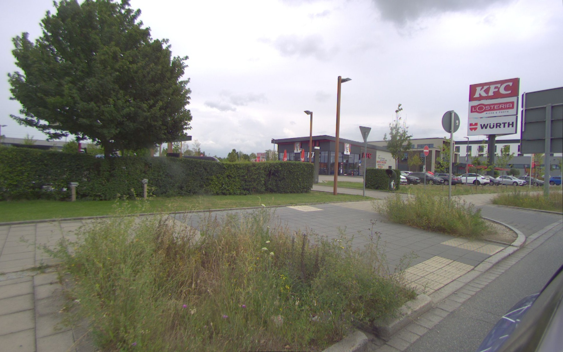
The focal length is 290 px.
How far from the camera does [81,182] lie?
8.72m

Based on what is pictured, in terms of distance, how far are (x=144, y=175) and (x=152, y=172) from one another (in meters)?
0.30

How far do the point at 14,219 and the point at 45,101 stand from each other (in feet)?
10.7

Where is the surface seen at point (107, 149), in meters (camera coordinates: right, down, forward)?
(-5.61, -0.72, 9.60)

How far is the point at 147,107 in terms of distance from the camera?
28.2 ft

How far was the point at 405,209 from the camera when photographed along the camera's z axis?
304 inches

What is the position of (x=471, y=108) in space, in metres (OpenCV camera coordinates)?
(40.82, -13.11, 61.44)

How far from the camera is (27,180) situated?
27.7 feet

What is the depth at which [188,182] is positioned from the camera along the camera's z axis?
11145mm

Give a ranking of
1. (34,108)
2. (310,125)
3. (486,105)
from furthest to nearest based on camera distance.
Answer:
(486,105)
(310,125)
(34,108)

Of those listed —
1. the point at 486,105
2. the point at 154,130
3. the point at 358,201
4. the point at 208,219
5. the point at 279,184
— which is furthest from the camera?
the point at 486,105

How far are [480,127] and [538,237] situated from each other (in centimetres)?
6523

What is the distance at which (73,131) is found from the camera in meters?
8.64

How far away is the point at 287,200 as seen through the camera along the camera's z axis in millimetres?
10580

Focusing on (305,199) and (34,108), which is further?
(305,199)

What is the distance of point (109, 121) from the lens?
7.91 m

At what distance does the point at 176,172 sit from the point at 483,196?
1693 cm

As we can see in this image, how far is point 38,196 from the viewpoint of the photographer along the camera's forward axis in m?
8.89

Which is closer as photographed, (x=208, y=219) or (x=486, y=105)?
(x=208, y=219)

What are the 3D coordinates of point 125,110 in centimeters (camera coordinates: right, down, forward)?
(-408, -159, 780)

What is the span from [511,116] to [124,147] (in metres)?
70.1

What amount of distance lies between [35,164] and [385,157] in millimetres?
60315

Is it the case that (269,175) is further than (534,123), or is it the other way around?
(534,123)
